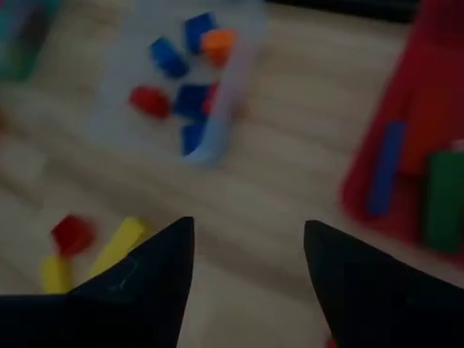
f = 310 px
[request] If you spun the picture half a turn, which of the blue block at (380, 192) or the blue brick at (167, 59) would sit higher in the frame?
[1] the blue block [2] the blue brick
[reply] 1
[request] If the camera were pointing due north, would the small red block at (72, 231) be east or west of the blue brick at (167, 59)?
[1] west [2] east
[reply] 1
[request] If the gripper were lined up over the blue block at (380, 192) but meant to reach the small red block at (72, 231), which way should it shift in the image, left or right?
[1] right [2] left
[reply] 2
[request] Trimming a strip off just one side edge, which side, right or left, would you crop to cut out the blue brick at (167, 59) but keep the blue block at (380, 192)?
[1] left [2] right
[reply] 1
